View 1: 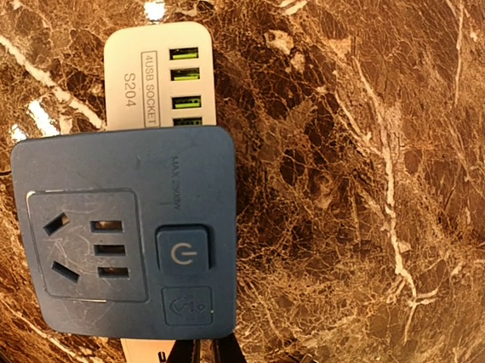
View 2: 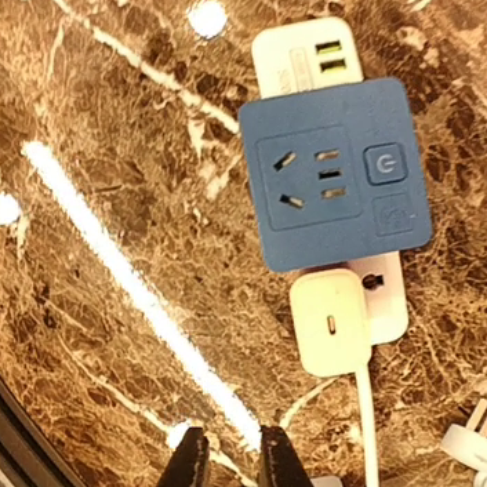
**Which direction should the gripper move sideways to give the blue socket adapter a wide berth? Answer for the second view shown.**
left

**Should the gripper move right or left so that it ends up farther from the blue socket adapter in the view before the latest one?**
right

